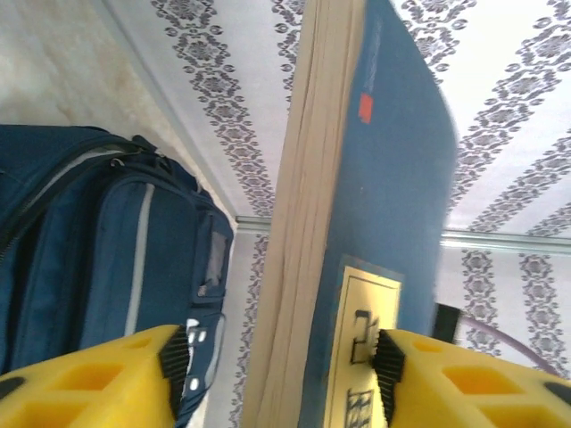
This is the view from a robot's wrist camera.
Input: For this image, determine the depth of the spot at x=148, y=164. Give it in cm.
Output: 38.3 cm
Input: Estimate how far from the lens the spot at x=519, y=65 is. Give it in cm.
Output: 40.1 cm
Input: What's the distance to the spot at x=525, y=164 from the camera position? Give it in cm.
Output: 59.2 cm
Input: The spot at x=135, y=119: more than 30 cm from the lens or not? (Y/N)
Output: Y
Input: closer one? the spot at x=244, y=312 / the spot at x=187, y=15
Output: the spot at x=187, y=15
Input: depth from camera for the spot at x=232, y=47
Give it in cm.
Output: 42.4 cm
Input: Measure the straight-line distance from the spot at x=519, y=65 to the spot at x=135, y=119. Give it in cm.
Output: 45.8 cm
